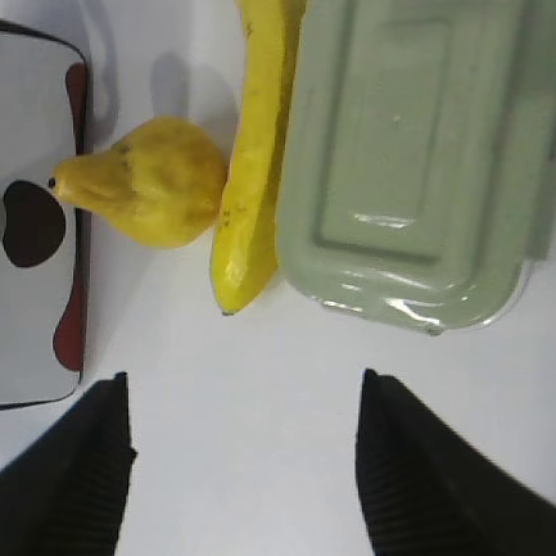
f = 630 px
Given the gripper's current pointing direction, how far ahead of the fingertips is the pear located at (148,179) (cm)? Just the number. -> 21.1
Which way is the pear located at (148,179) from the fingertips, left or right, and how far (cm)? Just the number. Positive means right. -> -4.2
